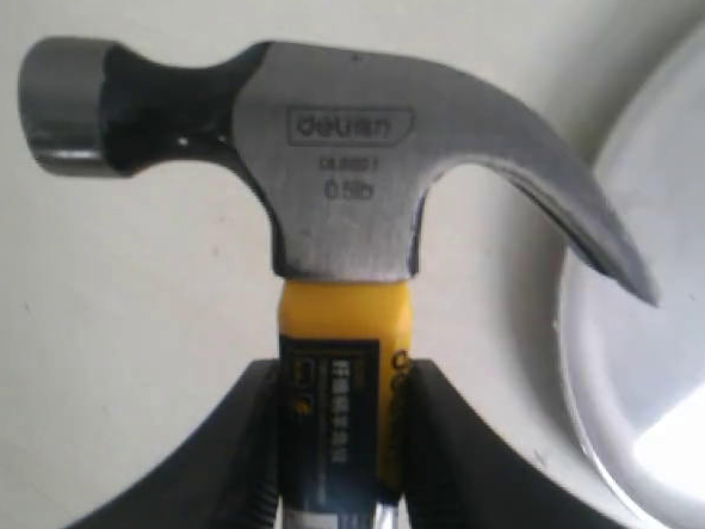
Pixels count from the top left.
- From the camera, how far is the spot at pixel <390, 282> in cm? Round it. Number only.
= 10
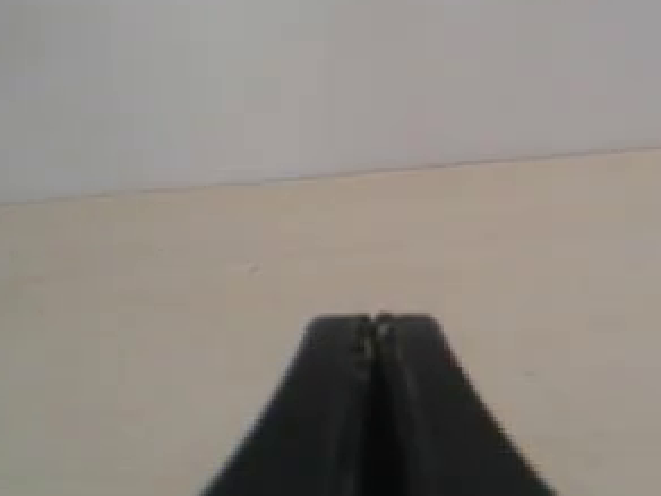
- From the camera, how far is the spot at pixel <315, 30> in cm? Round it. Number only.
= 66
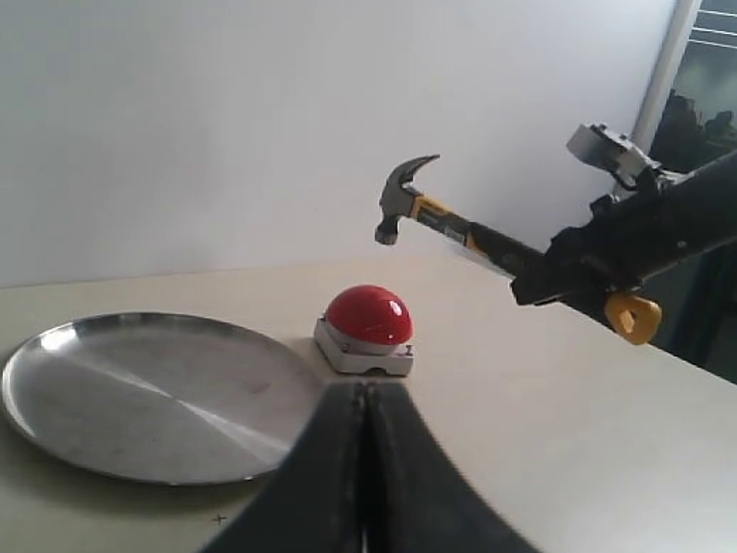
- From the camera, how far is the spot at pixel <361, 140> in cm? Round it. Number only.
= 96
